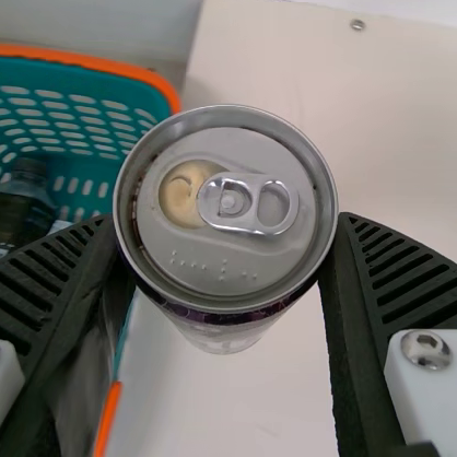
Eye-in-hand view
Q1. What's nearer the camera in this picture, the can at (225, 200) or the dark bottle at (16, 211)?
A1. The can is closer.

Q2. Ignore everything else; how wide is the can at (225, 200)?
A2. Around 5.9cm across.

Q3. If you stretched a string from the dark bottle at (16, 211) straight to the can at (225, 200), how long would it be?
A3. It's about 42.4cm.

